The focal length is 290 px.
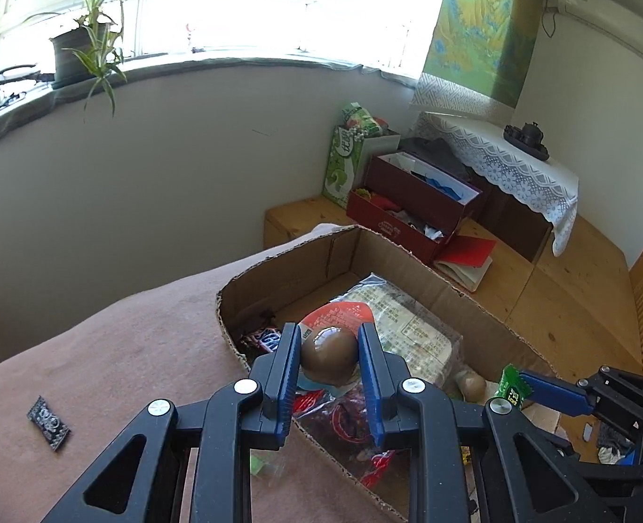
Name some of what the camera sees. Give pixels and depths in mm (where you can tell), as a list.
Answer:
- pink cloth [123, 368]: 193 mm
- open cardboard box [288, 269]: 251 mm
- green-tinged clear wrapper [265, 464]
- red wrapper [309, 400]: 176 mm
- small black packet [49, 423]

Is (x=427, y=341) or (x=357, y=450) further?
(x=427, y=341)

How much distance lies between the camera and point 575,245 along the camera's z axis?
1.088 meters

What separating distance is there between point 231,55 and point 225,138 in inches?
7.73

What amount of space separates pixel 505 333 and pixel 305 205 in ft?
2.445

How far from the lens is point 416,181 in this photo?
0.714 m

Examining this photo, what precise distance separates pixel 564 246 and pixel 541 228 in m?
0.406

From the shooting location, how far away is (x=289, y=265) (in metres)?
0.249

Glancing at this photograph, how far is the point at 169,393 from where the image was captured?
0.621 ft

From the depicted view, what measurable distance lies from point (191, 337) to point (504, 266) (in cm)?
91.6

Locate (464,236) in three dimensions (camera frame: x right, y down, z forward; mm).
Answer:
(446, -79, 828)

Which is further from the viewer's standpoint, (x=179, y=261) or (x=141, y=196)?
(x=179, y=261)

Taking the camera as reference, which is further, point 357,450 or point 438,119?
point 438,119

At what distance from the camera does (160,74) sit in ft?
1.335

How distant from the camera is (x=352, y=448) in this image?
0.519ft

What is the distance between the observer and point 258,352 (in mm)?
209

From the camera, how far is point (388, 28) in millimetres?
1425

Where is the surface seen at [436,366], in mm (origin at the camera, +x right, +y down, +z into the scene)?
(85, 78, 194)
